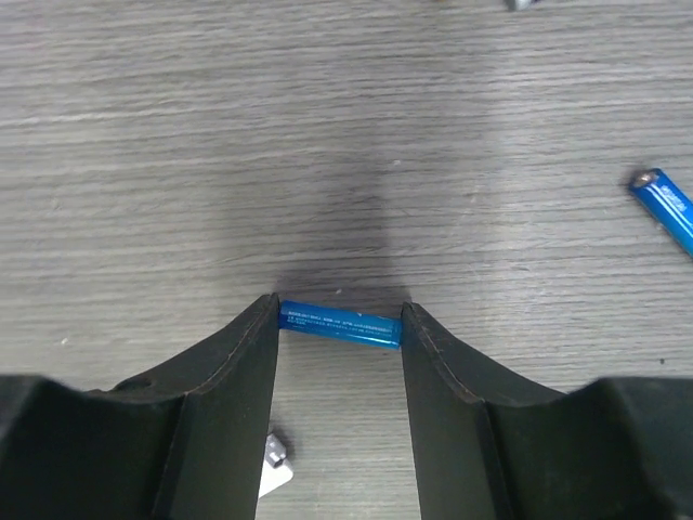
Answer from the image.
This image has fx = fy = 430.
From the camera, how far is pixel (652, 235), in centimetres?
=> 14.3 cm
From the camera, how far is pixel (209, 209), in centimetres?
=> 14.6 cm
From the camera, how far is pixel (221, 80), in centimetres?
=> 13.7 cm
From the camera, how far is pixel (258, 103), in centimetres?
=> 13.8 cm
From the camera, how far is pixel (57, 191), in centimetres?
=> 14.6 cm
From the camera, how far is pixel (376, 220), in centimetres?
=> 14.5 cm
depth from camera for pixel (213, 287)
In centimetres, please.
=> 15.2 cm
